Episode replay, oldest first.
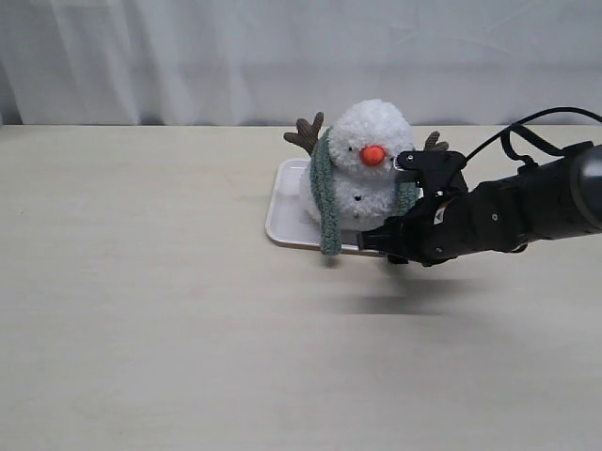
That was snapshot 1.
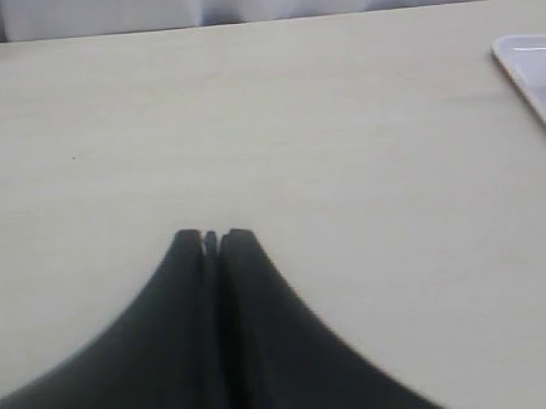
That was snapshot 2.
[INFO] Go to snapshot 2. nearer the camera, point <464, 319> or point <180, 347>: point <180, 347>
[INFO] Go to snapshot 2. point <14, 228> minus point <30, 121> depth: -0.104 m
